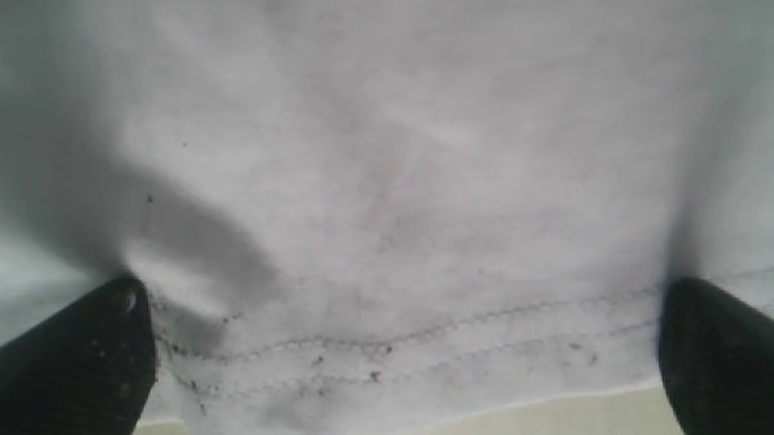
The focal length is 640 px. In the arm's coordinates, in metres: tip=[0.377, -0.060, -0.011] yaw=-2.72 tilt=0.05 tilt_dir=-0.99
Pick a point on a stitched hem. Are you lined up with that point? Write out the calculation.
Stitched hem: at (407, 360)
Spot straight below the gripper: (413, 316)
Offset right in the picture ≈ -0.001 m
Offset up in the picture ≈ -0.009 m
Picture right, in the arm's axes = (cos(yaw), sin(yaw)) = (cos(-2.72), sin(-2.72)) = (-0.912, -0.409)
Picture up, in the arm's axes = (-sin(yaw), cos(yaw)) = (0.409, -0.912)
Move = offset right × picture right + offset up × picture up = -0.001 × (-0.912, -0.409) + (-0.009) × (0.409, -0.912) = (-0.003, 0.009) m
Goal = tip + move = (0.377, -0.060) + (-0.003, 0.009) = (0.374, -0.051) m
Distance to move = √((-0.003)² + 0.009²) = 0.009 m
Lined up (within 0.02 m)? 0.009 < 0.02, so yes
